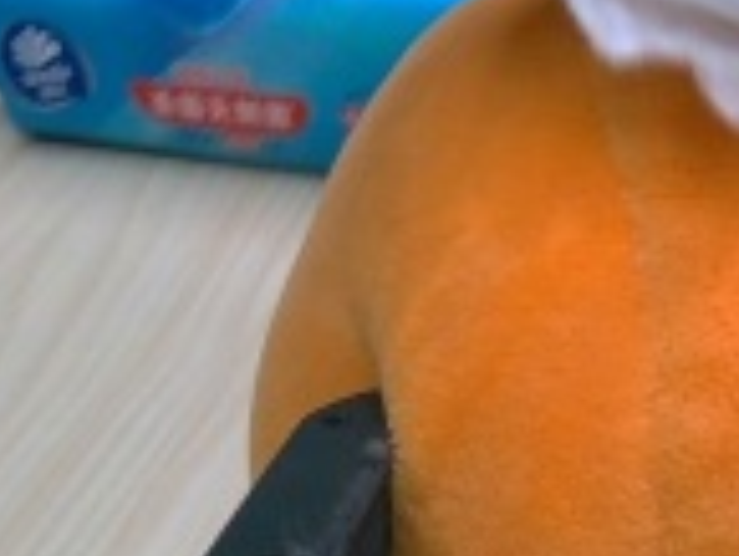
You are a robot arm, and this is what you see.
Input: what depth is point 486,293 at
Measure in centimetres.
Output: It's about 8.7 cm away.
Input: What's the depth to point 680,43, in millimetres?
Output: It's roughly 86 mm from the lens.
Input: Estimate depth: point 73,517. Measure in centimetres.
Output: About 26.7 cm from the camera.
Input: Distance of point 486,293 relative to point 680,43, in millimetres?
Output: My estimate is 25 mm.
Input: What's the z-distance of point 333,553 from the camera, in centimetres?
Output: Around 7.3 cm.
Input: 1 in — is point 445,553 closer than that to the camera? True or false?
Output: False
